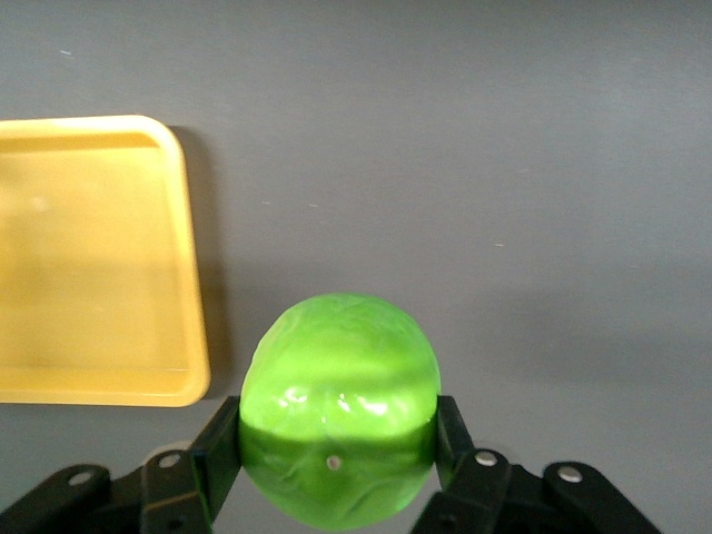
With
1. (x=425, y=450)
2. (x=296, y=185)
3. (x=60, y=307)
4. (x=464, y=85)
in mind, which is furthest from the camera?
(x=60, y=307)

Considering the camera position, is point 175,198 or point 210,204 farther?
point 210,204

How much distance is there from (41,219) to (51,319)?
101 mm

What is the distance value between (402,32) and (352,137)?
0.090m

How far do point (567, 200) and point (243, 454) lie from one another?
0.327 meters

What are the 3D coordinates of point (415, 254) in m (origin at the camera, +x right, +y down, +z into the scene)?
(0.050, -0.013, 0.381)

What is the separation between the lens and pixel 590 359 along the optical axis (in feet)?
1.278

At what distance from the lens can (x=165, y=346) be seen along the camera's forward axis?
0.422 meters

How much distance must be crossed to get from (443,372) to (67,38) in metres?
0.443

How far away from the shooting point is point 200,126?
37.2 cm

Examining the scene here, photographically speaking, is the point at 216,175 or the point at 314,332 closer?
the point at 314,332

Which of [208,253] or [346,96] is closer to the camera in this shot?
[346,96]

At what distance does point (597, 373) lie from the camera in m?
0.392

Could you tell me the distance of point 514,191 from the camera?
0.361 metres

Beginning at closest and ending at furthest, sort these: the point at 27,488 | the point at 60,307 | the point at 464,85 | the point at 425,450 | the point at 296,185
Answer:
the point at 425,450 < the point at 464,85 < the point at 296,185 < the point at 60,307 < the point at 27,488

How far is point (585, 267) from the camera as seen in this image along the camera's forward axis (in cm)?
37.0

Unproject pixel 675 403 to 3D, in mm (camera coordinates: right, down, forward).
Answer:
(292, 124, 392)

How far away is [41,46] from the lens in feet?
1.209

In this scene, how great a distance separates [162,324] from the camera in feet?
1.370

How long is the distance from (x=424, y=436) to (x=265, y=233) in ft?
0.934

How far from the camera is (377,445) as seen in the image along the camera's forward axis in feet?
0.433

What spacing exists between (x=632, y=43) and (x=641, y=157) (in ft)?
0.284

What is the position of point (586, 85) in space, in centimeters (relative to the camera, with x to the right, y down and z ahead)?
(18.0, -14.5, 33.7)
